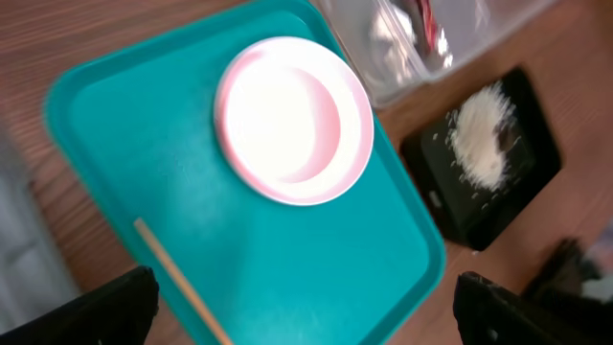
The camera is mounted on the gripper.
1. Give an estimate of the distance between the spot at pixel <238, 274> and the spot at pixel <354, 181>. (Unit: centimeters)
about 16.1 cm
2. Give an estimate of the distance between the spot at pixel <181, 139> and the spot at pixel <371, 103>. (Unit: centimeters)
about 23.1 cm
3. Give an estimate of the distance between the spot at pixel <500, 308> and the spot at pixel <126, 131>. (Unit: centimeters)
about 31.4 cm
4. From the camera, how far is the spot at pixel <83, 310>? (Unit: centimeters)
about 6.5 cm
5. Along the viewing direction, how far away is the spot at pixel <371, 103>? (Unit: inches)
about 15.6 in
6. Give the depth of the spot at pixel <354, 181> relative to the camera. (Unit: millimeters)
about 358 mm
